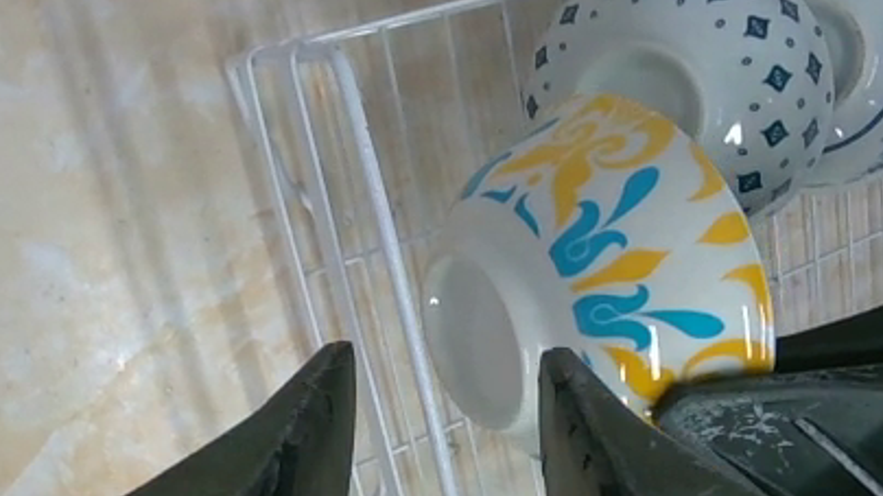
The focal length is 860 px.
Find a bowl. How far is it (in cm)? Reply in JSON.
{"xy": [698, 36], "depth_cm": 28.2}
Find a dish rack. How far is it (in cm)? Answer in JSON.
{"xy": [392, 90], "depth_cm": 37.1}
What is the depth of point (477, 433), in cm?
42.6
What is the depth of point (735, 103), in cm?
28.1
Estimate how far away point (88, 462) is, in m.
0.346
